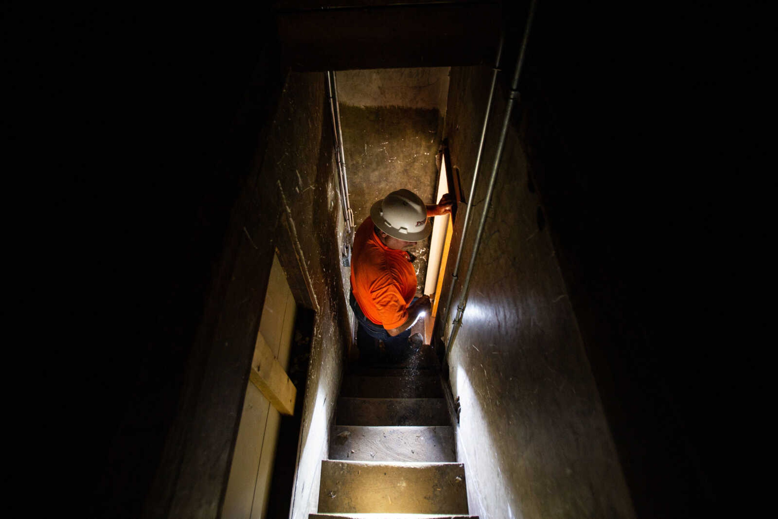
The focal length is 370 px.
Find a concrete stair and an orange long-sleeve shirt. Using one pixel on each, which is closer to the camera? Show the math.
Concrete stair: at (392, 488), depth ~ 159.8 cm
Orange long-sleeve shirt: at (380, 278), depth ~ 191.4 cm
Comparison: 159.8 < 191.4
Answer: concrete stair
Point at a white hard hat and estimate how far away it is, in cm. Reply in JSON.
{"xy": [402, 216], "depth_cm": 186.6}
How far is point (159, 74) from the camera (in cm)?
79.7
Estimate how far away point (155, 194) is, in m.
0.731
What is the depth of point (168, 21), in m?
0.838
